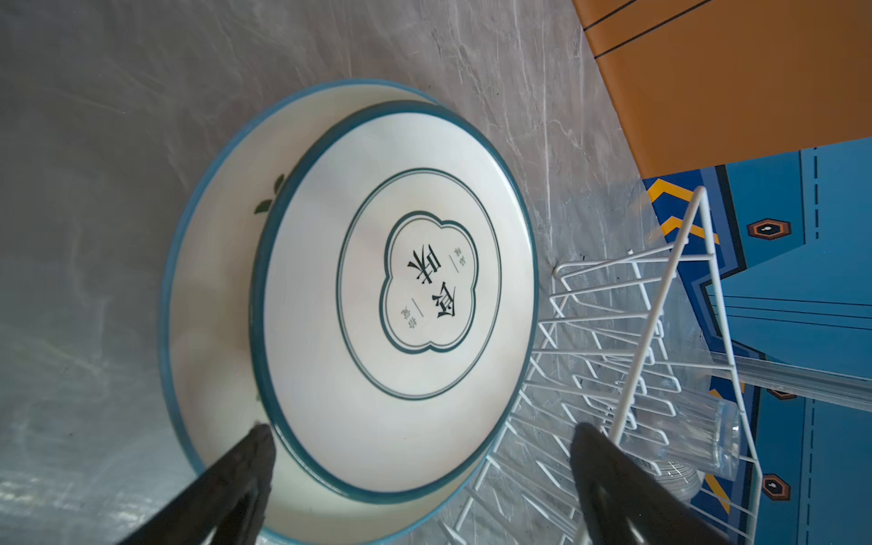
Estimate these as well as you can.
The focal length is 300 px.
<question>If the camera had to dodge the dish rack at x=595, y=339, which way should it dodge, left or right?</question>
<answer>left</answer>
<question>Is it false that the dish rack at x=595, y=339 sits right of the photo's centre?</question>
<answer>no</answer>
